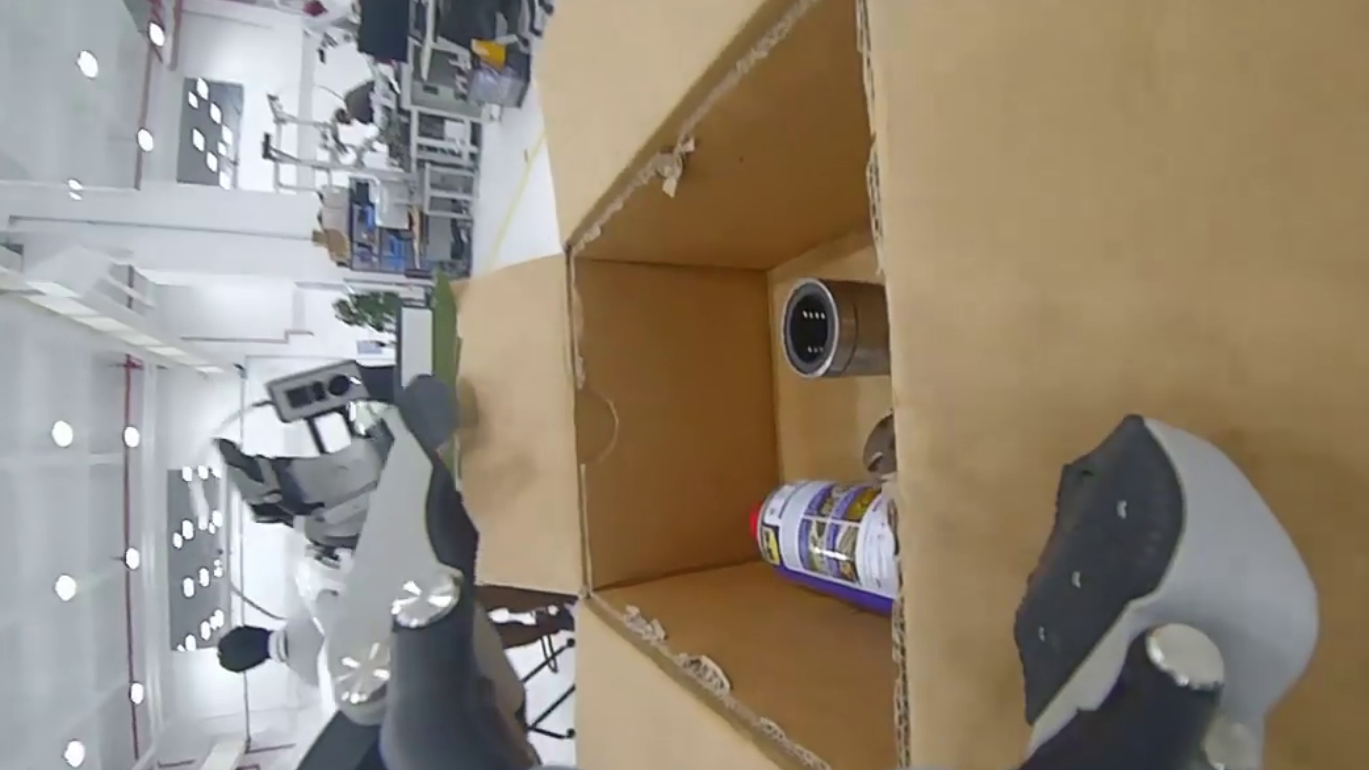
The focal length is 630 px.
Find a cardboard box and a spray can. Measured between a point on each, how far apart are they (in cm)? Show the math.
Cardboard box: at (1222, 117), depth ~ 10.2 cm
Spray can: at (830, 536), depth ~ 32.8 cm
Gap in the image plane ~ 12.5 cm
Depth gap = 32.8 - 10.2 = 22.6 cm
Total distance = sqrt(gap in the image plane**2 + depth gap**2) = sqrt(12.5**2 + 22.6**2) = 25.8 cm
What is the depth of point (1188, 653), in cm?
6.7
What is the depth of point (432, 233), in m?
5.412
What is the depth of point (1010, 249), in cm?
13.1
